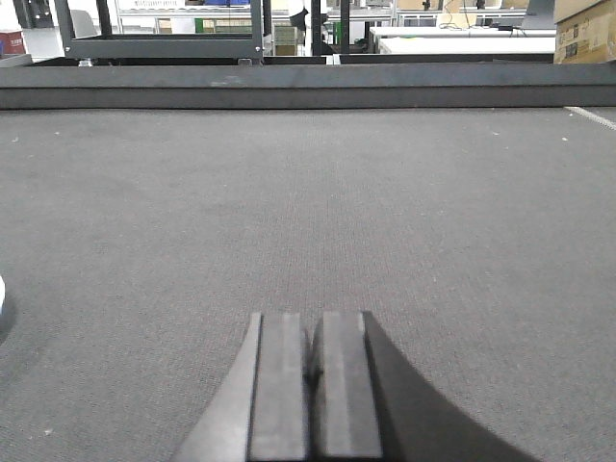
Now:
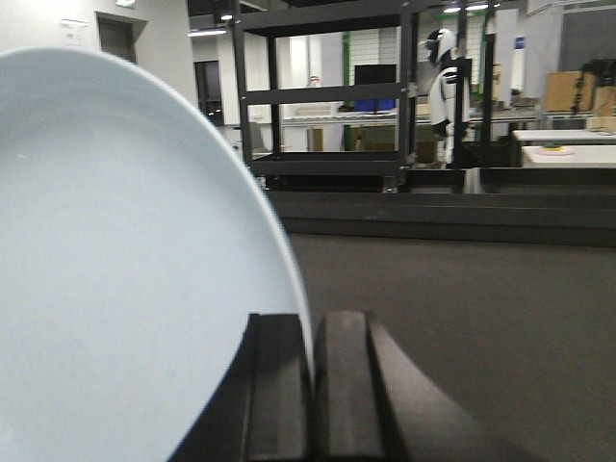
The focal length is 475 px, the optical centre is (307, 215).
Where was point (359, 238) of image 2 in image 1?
[207, 111]
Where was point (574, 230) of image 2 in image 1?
[440, 91]
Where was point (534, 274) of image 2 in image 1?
[404, 134]
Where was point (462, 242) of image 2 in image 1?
[326, 110]
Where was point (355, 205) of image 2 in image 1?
[199, 69]
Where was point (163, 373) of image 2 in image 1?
out of view
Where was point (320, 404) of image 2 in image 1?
on the gripper
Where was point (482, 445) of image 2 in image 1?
on the gripper
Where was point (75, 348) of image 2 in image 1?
out of view
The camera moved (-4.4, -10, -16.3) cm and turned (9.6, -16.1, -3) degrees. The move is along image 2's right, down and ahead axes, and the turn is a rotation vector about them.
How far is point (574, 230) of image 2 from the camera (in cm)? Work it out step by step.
Match in image 1: (440, 91)
Lens distortion: small
Without the rotation = (440, 91) rotated by (-9.6, 16.1, 3) degrees = (599, 175)
Parallax in y = 175 − 230 = -55 px
Pixels from centre = 175 − 215 = -40 px
Depth = (focal length × move down − pixels from centre × move ahead) ÷ parallax = (475 × (-10) − (-40) × (-16.3)) ÷ (-55) = (-4750 − 652) ÷ (-55) = -5402 ÷ (-55) = 98.2 cm
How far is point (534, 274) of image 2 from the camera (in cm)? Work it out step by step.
Match in image 1: (404, 134)
Lens distortion: small
Without the rotation = (404, 134) rotated by (-9.6, 16.1, 3) degrees = (556, 220)
Parallax in y = 220 − 274 = -54 px
Pixels from centre = 220 − 215 = 5 px
Depth = (focal length × move down − pixels from centre × move ahead) ÷ parallax = (475 × (-10) − 5 × (-16.3)) ÷ (-54) = (-4750 − (-81.5)) ÷ (-54) = -4668.5 ÷ (-54) = 86.5 cm
